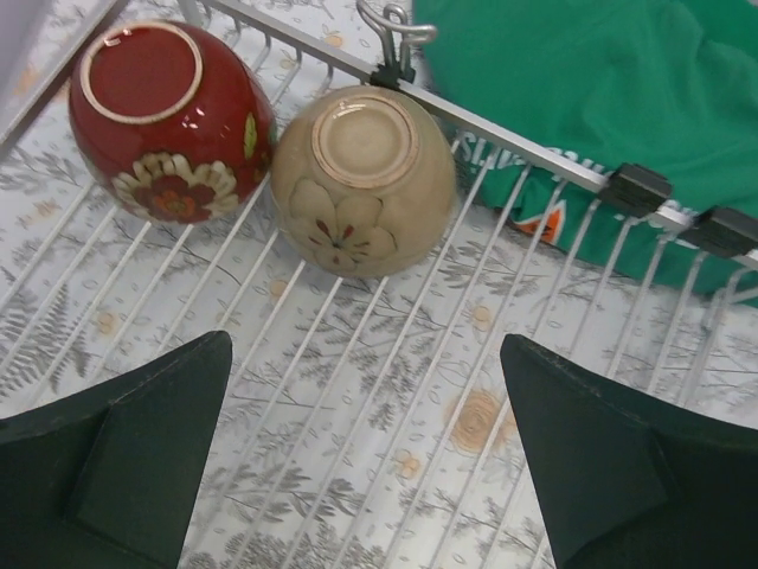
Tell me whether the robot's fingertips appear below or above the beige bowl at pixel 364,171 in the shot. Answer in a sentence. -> In the shot, the robot's fingertips are below the beige bowl at pixel 364,171.
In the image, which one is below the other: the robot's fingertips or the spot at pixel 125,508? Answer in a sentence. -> The spot at pixel 125,508 appears below the robot's fingertips in the image.
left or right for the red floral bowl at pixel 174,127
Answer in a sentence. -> For the red floral bowl at pixel 174,127, it's left.
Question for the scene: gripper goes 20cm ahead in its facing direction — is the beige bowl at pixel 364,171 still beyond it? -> no
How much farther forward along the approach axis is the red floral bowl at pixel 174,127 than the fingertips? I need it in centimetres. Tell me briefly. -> About 12.2cm.
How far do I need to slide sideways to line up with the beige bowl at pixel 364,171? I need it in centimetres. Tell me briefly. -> For the beige bowl at pixel 364,171: 0.2cm left.
